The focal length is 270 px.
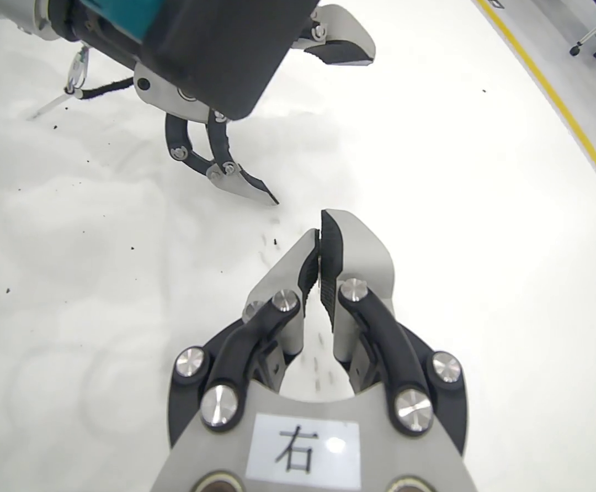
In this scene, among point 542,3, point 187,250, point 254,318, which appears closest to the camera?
point 254,318

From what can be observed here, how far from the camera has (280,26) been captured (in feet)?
0.207

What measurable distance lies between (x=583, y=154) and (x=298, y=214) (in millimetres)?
332

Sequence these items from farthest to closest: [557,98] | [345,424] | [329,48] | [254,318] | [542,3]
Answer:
[542,3]
[557,98]
[329,48]
[254,318]
[345,424]

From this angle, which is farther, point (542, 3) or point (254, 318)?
point (542, 3)

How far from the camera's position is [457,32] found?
0.304 m

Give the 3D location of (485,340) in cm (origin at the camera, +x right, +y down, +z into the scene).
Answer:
(14.0, 7.1, 19.1)

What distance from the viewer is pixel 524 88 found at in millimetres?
283

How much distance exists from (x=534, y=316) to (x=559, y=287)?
41 millimetres

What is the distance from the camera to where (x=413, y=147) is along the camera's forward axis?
23.7 cm

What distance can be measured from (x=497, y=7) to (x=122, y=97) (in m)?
2.826

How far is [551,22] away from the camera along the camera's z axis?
1.764m

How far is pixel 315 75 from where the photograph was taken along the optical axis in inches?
10.02

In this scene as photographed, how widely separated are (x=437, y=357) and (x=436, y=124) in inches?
10.09

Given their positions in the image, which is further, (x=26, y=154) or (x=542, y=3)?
(x=542, y=3)

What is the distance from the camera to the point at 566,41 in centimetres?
169.8

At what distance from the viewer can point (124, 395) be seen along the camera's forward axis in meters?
0.164

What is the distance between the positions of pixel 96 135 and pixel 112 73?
7.5 centimetres

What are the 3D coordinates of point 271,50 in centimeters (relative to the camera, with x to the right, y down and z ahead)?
(-0.7, -5.2, 6.6)

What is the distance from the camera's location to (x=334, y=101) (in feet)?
0.805

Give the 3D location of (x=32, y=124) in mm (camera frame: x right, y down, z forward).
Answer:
(-237, -107, 218)

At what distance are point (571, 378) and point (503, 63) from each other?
352 millimetres

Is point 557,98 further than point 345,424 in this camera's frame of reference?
Yes
